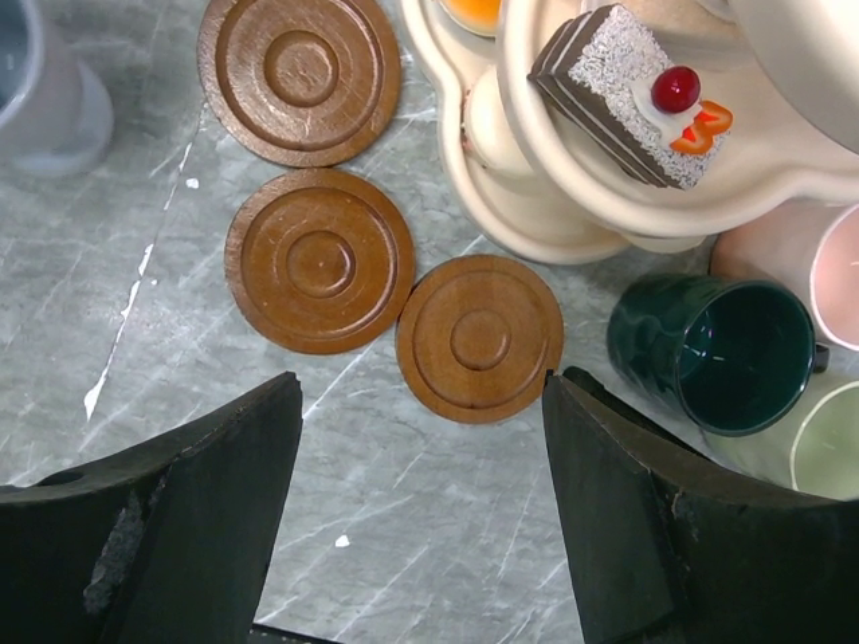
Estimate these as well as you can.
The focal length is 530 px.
Query: Answer right or left: which side of the brown saucer at pixel (320,248) is the gripper on in the image? Answer in JSON.
Result: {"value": "right"}
Query: Which way do you shift the gripper sideways to narrow the gap between it and the dark green mug? Answer in JSON.
Result: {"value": "right"}
Query: The brown saucer at pixel (320,248) is the goal: which vertical direction on screen gets the dark green mug there? Answer in JSON.
Result: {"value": "up"}
